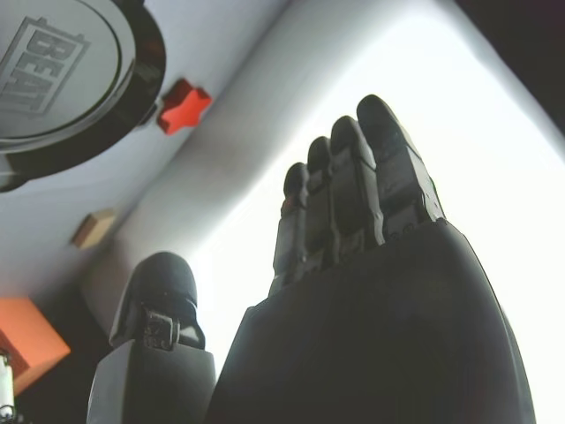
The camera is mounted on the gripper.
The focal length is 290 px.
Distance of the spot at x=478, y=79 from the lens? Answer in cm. Looks like 31.1 cm.
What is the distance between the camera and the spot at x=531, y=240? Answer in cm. Estimated at 34.0 cm.
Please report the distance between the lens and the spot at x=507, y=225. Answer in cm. I'd say 34.4 cm.
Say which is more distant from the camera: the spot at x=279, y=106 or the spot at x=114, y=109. The spot at x=279, y=106 is more distant.
